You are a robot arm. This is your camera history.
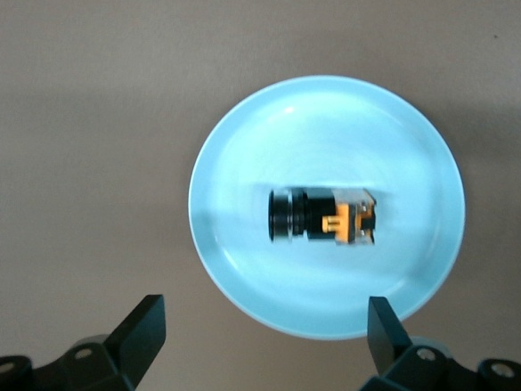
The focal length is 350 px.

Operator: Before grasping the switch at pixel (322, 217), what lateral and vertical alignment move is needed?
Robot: 3.2 centimeters right, 3.8 centimeters up
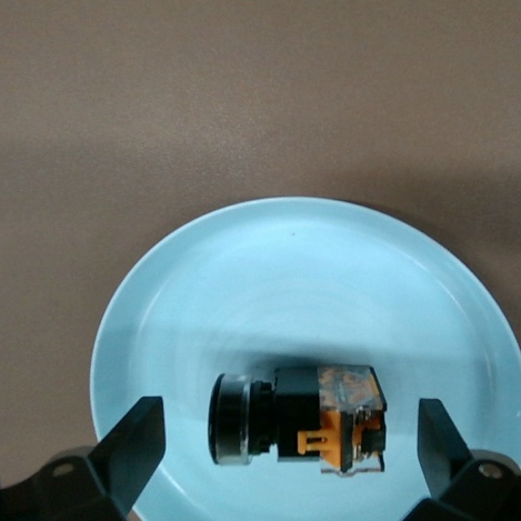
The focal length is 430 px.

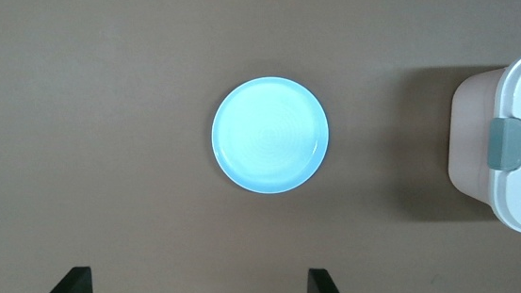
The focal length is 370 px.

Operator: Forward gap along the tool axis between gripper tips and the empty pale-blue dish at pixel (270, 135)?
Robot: approximately 43.6 centimeters
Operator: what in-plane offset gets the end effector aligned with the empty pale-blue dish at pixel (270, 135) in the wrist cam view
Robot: 8.8 centimeters right, 4.8 centimeters up
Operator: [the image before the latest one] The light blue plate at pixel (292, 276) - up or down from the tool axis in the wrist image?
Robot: up
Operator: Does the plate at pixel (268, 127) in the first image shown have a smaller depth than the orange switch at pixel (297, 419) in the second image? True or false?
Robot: false
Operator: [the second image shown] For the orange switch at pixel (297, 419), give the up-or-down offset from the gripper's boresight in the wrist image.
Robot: 0.3 centimeters up
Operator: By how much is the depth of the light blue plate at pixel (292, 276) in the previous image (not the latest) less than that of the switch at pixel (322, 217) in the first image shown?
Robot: 2.9 centimeters
